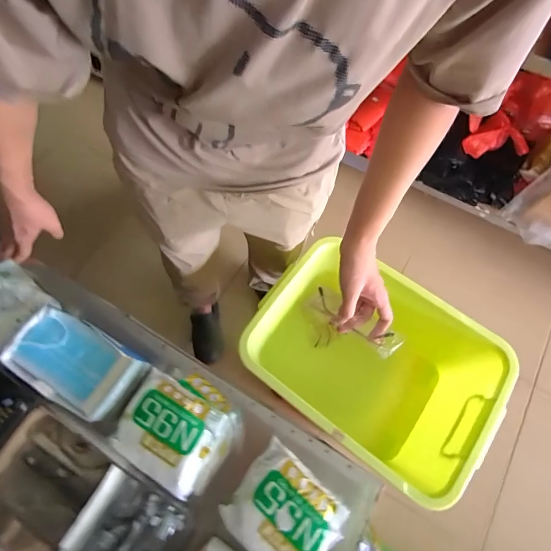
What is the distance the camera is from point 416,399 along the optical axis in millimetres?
947

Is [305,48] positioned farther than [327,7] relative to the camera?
Yes

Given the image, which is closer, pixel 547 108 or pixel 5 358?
pixel 5 358

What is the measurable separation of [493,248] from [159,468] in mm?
1752

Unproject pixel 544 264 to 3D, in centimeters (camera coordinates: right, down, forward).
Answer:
(121.4, -4.9, 150.0)

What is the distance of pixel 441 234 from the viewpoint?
1.75 metres

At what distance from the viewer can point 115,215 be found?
4.869ft

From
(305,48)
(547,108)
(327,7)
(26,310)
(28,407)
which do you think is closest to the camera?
(327,7)

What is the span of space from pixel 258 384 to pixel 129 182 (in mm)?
1061

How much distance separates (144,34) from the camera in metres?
0.27

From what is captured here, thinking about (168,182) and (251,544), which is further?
(168,182)

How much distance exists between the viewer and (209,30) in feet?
0.86

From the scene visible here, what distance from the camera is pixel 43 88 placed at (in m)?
0.34

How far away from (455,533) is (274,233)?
3.981ft

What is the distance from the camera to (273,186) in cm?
60.6

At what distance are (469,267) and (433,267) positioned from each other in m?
0.16

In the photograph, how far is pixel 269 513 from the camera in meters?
0.44

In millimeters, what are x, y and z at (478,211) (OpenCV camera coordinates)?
(812, -256, 1333)

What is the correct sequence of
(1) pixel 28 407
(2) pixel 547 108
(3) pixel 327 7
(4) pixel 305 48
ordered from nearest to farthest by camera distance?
1. (3) pixel 327 7
2. (4) pixel 305 48
3. (1) pixel 28 407
4. (2) pixel 547 108

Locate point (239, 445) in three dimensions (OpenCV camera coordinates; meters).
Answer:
(-0.057, 0.267, 0.524)

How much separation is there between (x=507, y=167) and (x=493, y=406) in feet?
3.33

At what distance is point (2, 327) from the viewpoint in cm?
53.8

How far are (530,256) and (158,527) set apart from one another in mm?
1789
